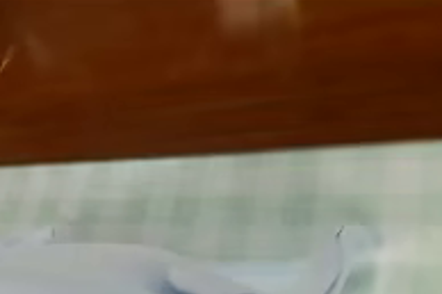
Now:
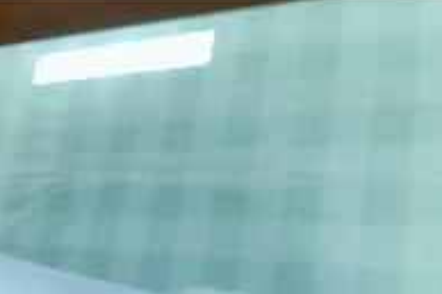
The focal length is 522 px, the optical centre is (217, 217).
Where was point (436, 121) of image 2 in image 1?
[394, 273]
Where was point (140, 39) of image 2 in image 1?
[142, 174]
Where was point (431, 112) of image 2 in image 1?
[391, 265]
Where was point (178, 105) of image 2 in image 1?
[174, 237]
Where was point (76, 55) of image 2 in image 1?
[83, 182]
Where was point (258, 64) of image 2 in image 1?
[246, 208]
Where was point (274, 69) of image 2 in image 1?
[259, 213]
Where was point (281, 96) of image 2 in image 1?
[265, 238]
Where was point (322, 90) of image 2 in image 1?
[300, 236]
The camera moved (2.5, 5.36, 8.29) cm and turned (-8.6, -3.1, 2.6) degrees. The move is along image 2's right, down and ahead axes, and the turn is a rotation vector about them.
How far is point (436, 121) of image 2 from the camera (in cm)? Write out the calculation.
Match in image 1: (394, 273)
Lens distortion: small
Corrected for the turn = (394, 273) rotated by (8.6, 3.1, -2.6) degrees = (426, 186)
Shift in y = 186 - 121 = 65 px
Pixels from centre = 186 - 217 = -31 px
Depth = (focal length * move down - pixels from centre * move ahead) / shift = (522 * 5.36 - (-31) * 8.29) / 65 = (2797.92 - (-256.99)) / 65 = 3054.91 / 65 = 47.0 cm
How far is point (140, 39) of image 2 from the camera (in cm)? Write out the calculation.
Match in image 1: (142, 174)
Lens distortion: small
Corrected for the turn = (142, 174) rotated by (8.6, 3.1, -2.6) degrees = (166, 97)
Shift in y = 97 - 39 = 58 px
Pixels from centre = 97 - 217 = -120 px
Depth = (focal length * move down - pixels from centre * move ahead) / shift = (522 * 5.36 - (-120) * 8.29) / 58 = (2797.92 - (-994.8)) / 58 = 3792.72 / 58 = 65.4 cm
